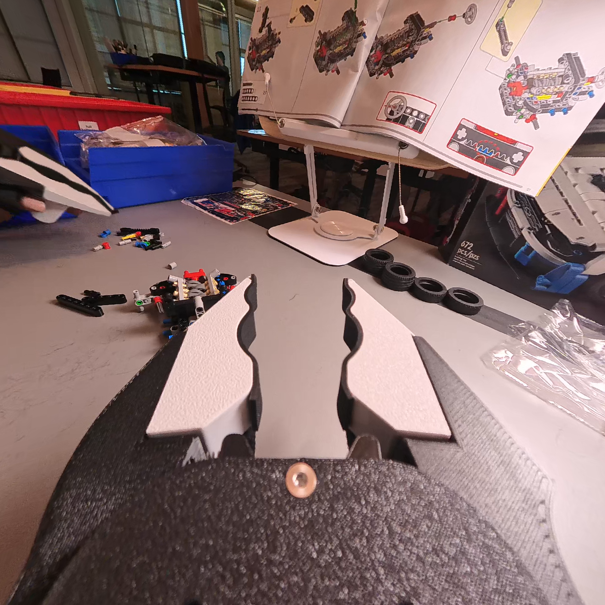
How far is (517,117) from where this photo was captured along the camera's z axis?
266 mm

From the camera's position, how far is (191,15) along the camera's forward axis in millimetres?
3309

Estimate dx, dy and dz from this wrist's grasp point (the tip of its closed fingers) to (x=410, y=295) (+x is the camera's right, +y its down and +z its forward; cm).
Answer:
(14.5, 0.4, 18.8)

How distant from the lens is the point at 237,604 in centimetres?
3.6

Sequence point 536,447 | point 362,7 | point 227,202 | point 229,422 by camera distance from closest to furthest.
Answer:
1. point 229,422
2. point 536,447
3. point 362,7
4. point 227,202

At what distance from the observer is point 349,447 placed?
0.179 meters

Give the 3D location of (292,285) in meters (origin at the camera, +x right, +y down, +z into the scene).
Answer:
(-0.013, -0.022, 0.333)

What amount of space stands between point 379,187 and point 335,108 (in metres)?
2.784

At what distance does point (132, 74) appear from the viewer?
283.9cm

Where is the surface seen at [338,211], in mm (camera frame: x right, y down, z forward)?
(81, -203, 569)

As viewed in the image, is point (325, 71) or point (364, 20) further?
point (325, 71)

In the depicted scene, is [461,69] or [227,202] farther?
[227,202]

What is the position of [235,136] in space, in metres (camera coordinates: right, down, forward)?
(-0.891, -2.218, 3.394)

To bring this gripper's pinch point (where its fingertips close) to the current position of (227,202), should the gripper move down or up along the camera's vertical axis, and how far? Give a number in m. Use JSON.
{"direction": "up", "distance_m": 0.209}

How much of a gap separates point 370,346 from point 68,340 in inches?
10.89

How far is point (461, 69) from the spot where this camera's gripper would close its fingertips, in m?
0.307

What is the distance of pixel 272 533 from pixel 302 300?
27.2cm

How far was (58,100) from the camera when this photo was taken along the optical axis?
1.923 feet

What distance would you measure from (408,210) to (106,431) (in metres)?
2.827

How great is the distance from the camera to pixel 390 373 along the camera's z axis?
0.252 ft

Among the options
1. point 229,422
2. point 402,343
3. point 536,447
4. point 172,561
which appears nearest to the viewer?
point 172,561

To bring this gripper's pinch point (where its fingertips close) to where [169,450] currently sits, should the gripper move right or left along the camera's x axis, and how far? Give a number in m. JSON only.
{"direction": "left", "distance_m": 0.031}

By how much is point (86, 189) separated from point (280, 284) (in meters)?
0.277

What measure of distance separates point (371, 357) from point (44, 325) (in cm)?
31.2

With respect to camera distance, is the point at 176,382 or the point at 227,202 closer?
the point at 176,382

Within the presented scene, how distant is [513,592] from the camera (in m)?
0.038

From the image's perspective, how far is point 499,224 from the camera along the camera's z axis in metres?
0.349
